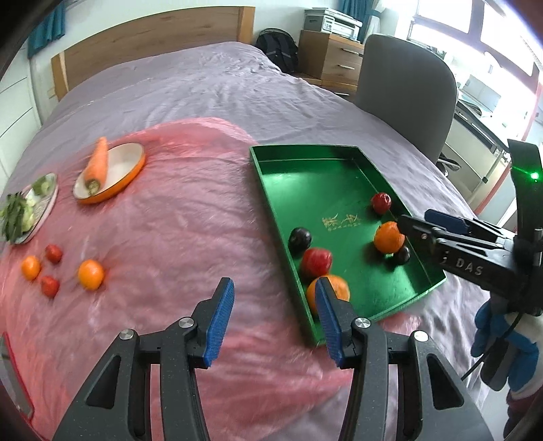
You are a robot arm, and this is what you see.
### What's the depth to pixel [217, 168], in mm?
313mm, roughly.

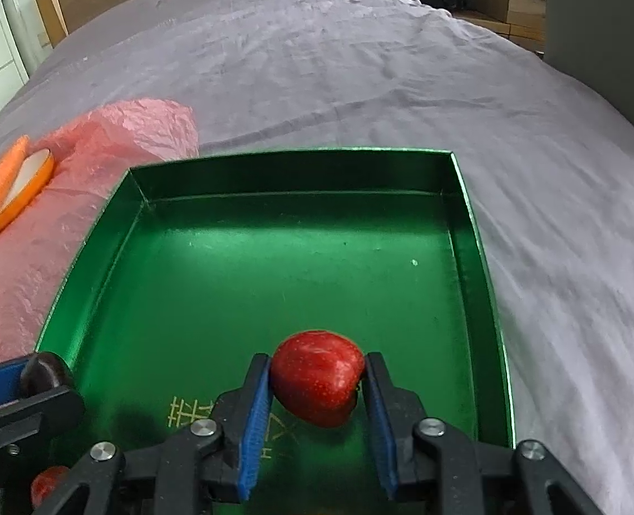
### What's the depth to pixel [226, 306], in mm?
171mm, roughly.

